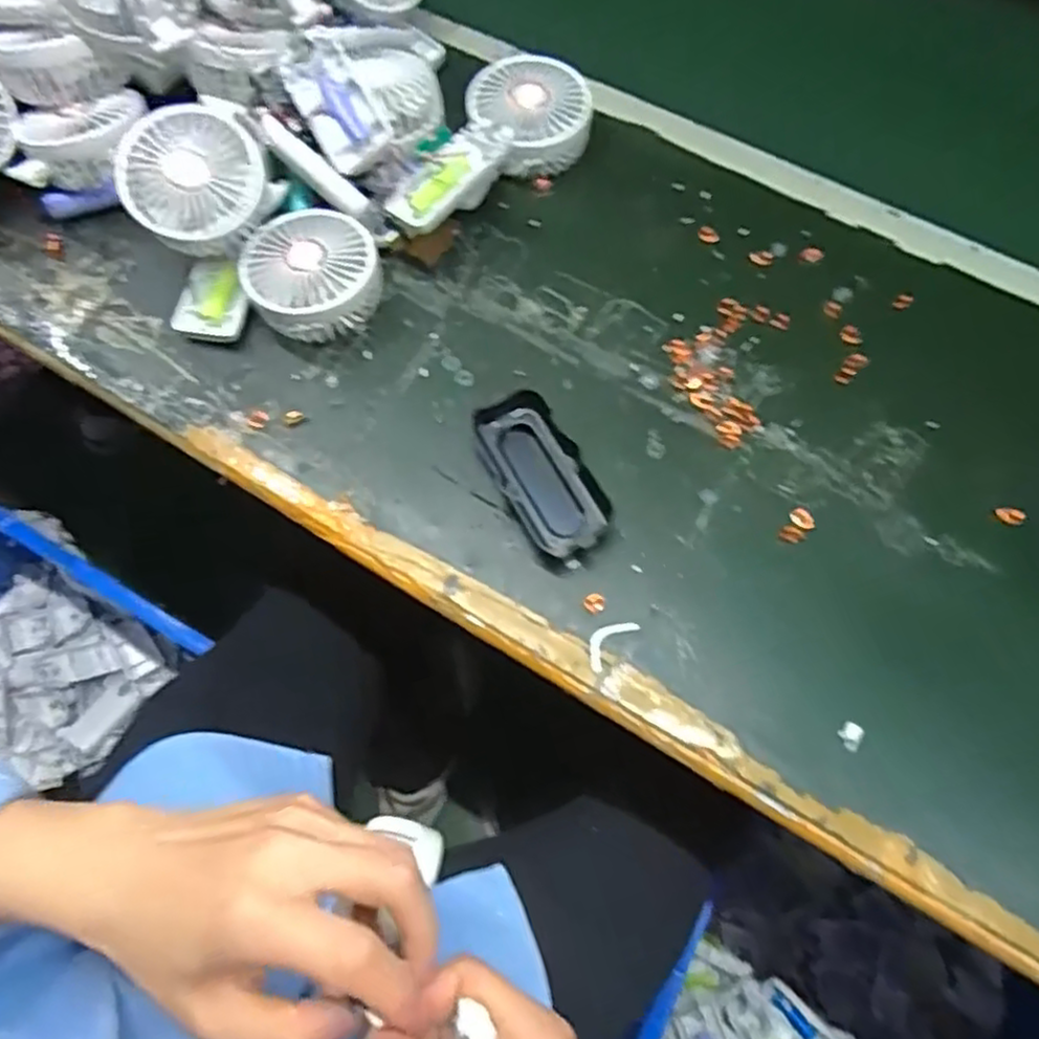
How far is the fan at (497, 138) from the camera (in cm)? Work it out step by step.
Edge pixels: (383, 204), (593, 108)
True size: about 16.7 cm
Size in the image = sqrt((593 - 383)^2 + (204 - 108)^2) = 231 px
Focal length: about 740 px
Distance from the camera = focal length * true size / size in the image = 740 * 16.7 / 231 = 53.5 cm
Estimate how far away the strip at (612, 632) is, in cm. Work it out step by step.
Edge pixels: (636, 623), (592, 671)
True size: about 3.8 cm
Size in the image = sqrt((636 - 592)^2 + (671 - 623)^2) = 65 px
Distance from the camera = focal length * true size / size in the image = 740 * 3.8 / 65 = 43.3 cm
